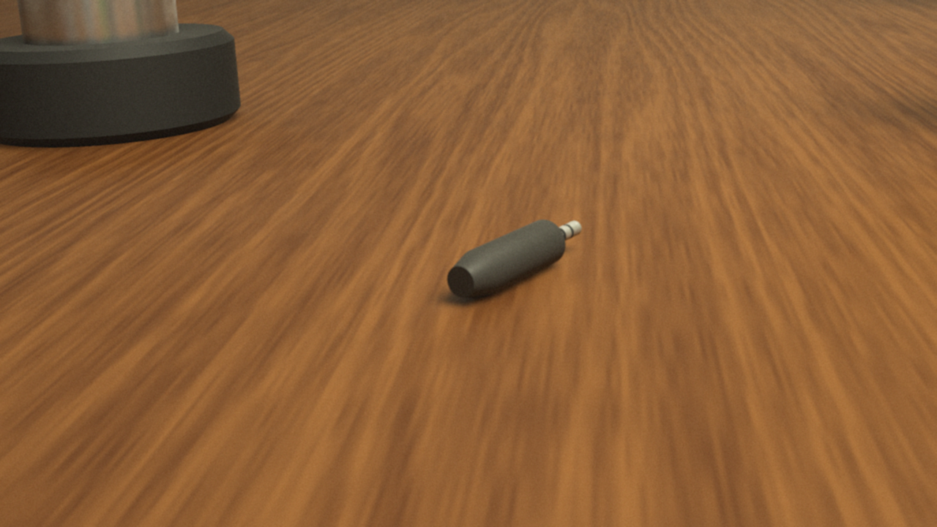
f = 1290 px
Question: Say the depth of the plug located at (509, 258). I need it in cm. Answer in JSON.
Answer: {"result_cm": 27.1}

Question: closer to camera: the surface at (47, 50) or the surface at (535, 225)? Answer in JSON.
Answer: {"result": "surface at (535, 225)"}

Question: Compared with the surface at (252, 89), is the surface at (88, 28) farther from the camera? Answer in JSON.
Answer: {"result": false}

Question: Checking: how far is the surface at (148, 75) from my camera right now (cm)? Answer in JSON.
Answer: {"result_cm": 46.6}

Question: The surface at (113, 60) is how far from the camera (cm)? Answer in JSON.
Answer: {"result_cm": 45.9}

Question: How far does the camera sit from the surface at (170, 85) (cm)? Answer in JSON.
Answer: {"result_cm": 47.2}

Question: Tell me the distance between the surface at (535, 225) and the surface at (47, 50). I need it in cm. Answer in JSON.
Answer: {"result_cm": 25.1}

